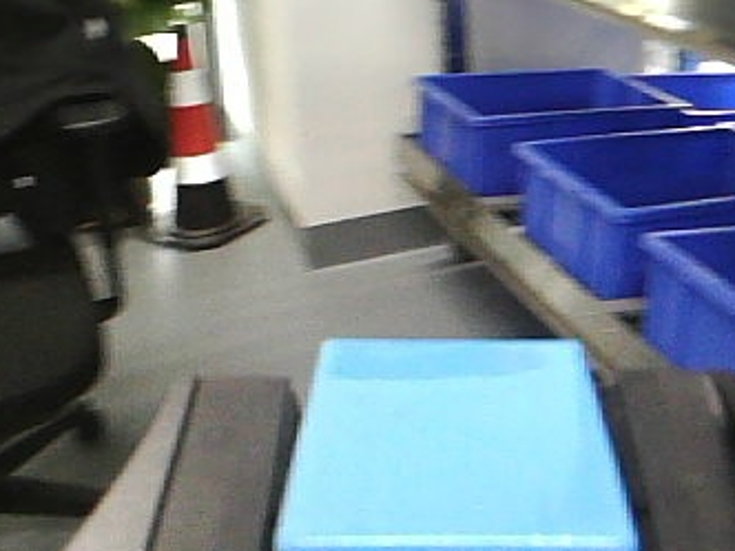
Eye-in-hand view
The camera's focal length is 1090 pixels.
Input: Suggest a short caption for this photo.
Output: Gripper holding a light-blue object near bins
Input: Is the gap between the camera and the light-blue block at <452, 512> smaller than 0.06 metres? Reply YES or NO.
Output: NO
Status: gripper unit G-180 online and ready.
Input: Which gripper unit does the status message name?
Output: G-180
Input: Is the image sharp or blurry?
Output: Somewhat blurry
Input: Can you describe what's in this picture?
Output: A gripper's two dark jaws hold a light-blue, box-like object, with blue bins on a rack to the right, a red and white traffic cone beside a pale pillar, and a dark chair on the left.
Input: Depth to the surface at <1, 52>, please. Use metres.
Output: 1.65 metres
